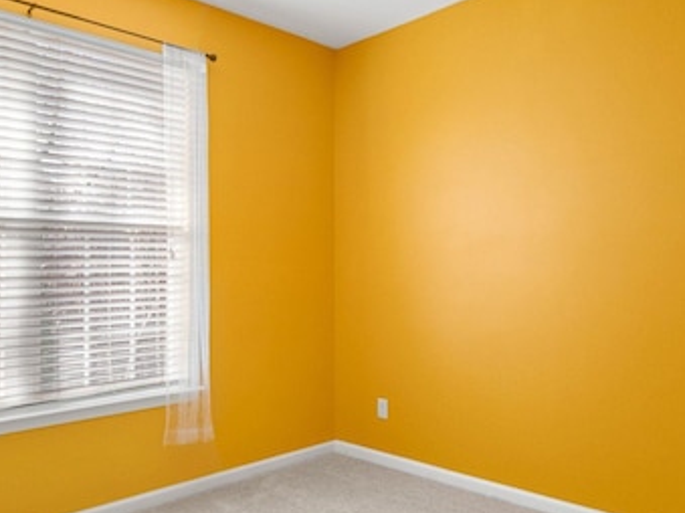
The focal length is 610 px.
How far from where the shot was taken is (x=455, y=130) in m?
3.50

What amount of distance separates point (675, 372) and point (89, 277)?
2.73 metres

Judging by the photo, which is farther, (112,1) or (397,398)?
(397,398)

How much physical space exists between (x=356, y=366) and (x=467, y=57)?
2.04 m

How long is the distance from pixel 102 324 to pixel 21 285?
1.40 ft

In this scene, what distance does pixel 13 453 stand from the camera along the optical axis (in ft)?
8.81

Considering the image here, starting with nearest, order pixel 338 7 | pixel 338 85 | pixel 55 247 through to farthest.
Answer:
pixel 55 247
pixel 338 7
pixel 338 85

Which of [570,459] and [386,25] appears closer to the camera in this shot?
[570,459]

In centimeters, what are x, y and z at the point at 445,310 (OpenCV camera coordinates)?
(60, 31, 354)

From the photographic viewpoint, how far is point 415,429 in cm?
367

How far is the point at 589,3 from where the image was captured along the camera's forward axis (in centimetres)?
292

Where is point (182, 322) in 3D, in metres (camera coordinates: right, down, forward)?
(-0.86, 0.35, 3.25)

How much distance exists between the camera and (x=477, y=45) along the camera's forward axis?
133 inches

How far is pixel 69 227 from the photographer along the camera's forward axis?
2.88 metres

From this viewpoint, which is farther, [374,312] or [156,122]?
[374,312]

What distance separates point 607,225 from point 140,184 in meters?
2.33

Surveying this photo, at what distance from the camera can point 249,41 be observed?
3672mm

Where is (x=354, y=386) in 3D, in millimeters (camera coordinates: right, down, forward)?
(80, 868, 4029)

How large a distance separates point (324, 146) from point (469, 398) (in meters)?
1.91

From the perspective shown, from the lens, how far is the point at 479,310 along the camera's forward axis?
11.1 ft

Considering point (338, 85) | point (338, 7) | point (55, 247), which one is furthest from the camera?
point (338, 85)

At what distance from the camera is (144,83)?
10.4 feet

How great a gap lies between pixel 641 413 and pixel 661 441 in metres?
0.14
